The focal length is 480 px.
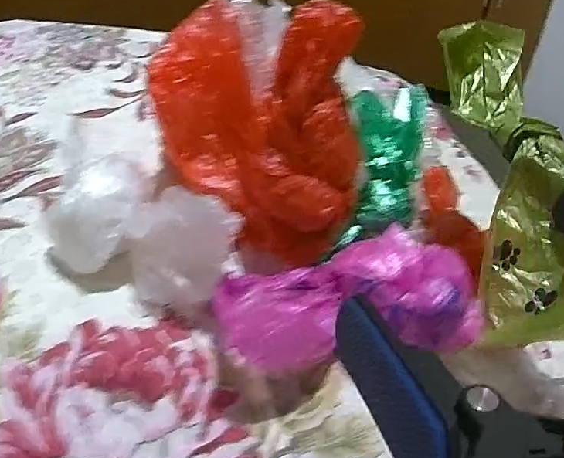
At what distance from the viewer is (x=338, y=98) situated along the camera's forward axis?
25.0cm

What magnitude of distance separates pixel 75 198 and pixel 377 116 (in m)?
0.177

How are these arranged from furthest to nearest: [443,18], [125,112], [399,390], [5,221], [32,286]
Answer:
[443,18]
[125,112]
[5,221]
[32,286]
[399,390]

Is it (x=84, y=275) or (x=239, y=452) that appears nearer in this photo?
(x=239, y=452)

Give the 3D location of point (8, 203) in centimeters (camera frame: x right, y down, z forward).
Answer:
(-16.2, -1.3, 25.0)

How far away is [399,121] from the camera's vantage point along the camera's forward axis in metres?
0.276

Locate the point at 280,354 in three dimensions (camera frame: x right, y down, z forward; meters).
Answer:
(0.001, 0.054, 0.201)

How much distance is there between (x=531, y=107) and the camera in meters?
1.967

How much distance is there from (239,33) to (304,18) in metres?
0.037

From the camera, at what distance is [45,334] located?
197 mm

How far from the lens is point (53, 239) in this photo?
0.219 metres

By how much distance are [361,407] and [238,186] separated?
0.447 feet

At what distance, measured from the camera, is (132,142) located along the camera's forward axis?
33.3cm

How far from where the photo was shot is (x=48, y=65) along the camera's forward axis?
390mm

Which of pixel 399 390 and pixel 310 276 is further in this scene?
pixel 310 276

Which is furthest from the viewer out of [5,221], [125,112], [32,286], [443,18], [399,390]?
[443,18]

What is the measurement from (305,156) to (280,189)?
0.021 m

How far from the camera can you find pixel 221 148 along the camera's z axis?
0.888 ft

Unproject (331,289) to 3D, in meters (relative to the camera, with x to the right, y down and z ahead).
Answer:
(0.025, 0.029, 0.230)

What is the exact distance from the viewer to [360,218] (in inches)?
10.11

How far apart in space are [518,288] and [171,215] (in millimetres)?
176

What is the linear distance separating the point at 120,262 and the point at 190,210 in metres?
0.062

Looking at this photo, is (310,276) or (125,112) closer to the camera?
(310,276)
